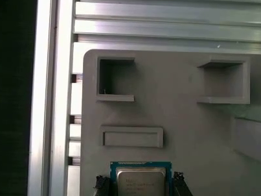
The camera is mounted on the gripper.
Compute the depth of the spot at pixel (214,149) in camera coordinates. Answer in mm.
246 millimeters
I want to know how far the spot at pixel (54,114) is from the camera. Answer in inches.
10 inches
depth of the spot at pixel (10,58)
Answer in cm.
109 centimeters
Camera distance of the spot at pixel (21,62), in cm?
109 centimeters
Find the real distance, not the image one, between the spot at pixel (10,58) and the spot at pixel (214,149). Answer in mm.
1058 millimeters
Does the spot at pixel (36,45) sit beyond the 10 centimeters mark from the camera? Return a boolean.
true
